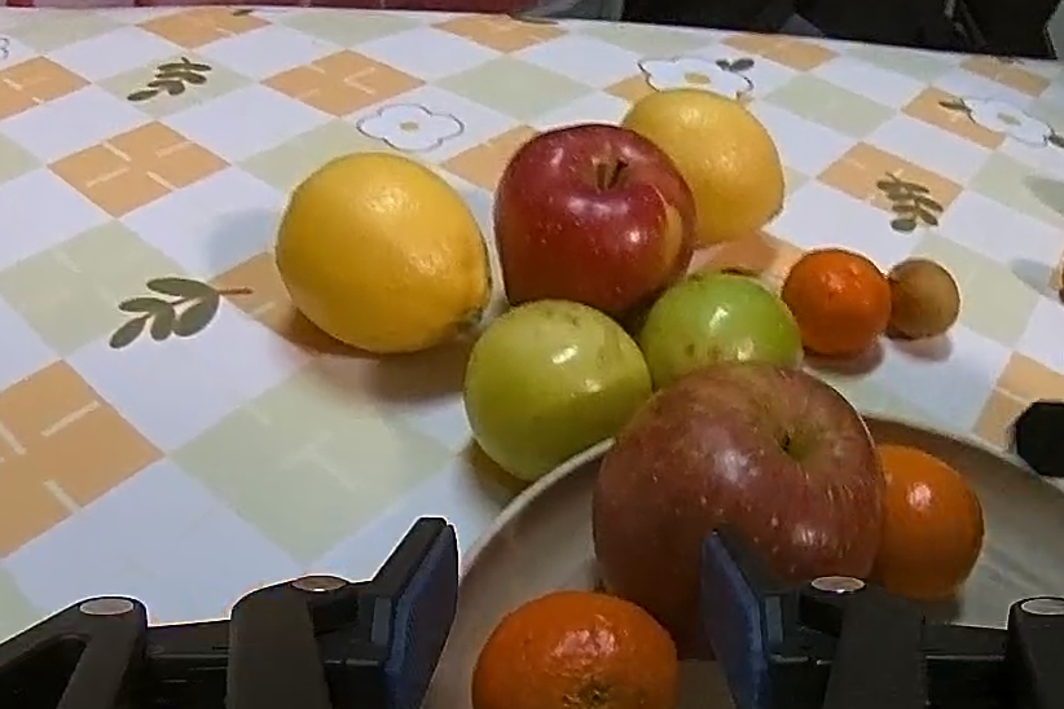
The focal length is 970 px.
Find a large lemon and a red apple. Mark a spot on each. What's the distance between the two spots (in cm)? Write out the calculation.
Large lemon: at (382, 254), depth ≈ 25.6 cm
Red apple: at (590, 207), depth ≈ 26.5 cm
Offset in the image plane ≈ 5.7 cm
Depth offset = 26.5 − 25.6 = 0.9 cm
Distance = √(offset in the image plane² + depth offset²) = √(5.7² + 0.9²) = 5.8 cm
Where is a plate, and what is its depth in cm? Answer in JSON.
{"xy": [1043, 546], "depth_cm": 23.2}
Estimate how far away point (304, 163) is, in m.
0.365
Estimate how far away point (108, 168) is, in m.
0.347
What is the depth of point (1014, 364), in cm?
32.1
